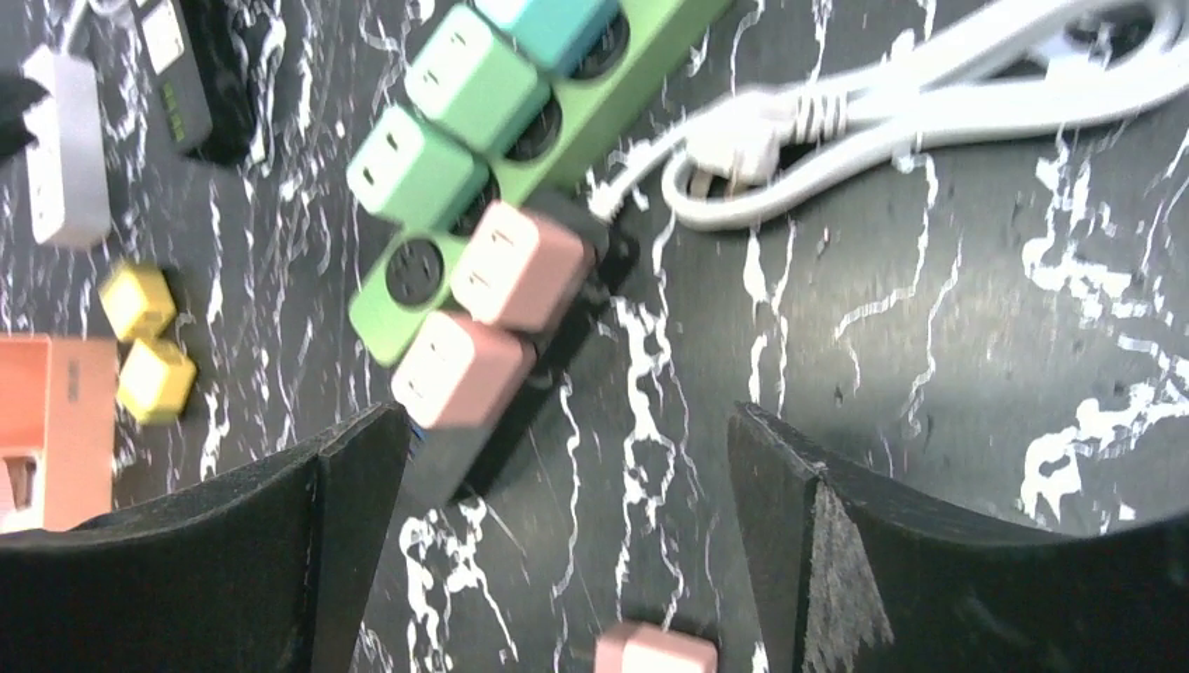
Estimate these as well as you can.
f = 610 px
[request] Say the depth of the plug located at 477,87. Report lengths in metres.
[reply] Estimated at 0.237 metres.
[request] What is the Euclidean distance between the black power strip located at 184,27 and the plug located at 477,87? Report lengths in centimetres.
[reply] The distance is about 28.7 centimetres.
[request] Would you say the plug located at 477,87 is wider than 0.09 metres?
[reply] No.
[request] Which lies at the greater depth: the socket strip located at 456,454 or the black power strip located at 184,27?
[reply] The black power strip sits farther back.
